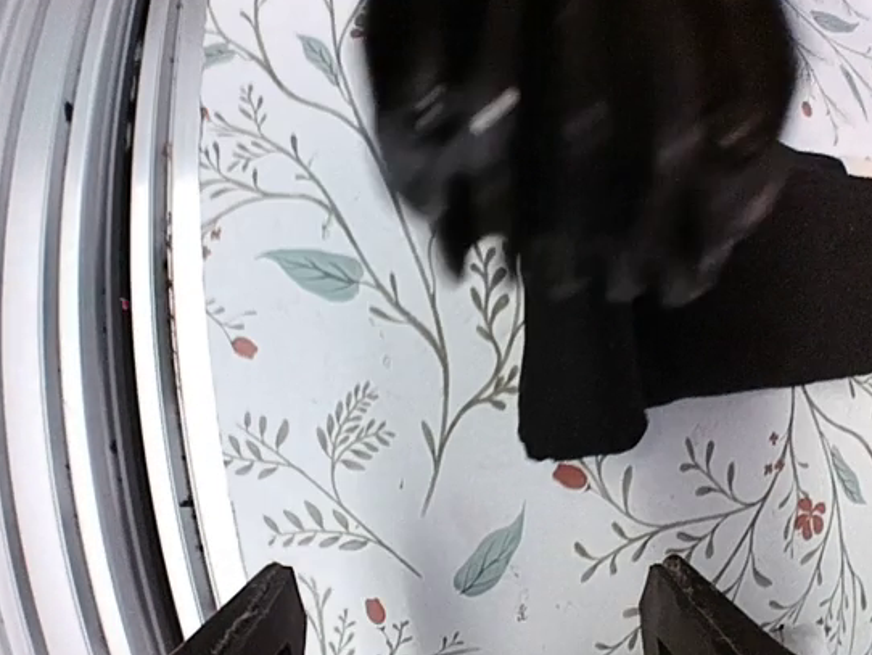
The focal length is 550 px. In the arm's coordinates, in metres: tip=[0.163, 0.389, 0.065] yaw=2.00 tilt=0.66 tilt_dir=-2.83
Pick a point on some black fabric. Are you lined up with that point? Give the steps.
Black fabric: pixel (805, 306)
Spot straight below the gripper: (455, 534)
Error right in the picture ≈ 0.107 m
Error up in the picture ≈ 0.061 m
Picture right, in the arm's axes = (cos(yaw), sin(yaw)) = (cos(2.00), sin(2.00)) = (-0.416, 0.909)
Picture up, in the arm's axes = (-sin(yaw), cos(yaw)) = (-0.909, -0.416)
Move = error right * picture right + error up * picture up = 0.107 * (-0.416, 0.909) + 0.061 * (-0.909, -0.416) = (-0.100, 0.072) m
Goal = tip + move = (0.163, 0.389) + (-0.100, 0.072) = (0.063, 0.461) m
Distance to move = sqrt((-0.100)^2 + 0.072^2) = 0.123 m
Lined up (within 0.02 m)? 0.123 >= 0.02, so no
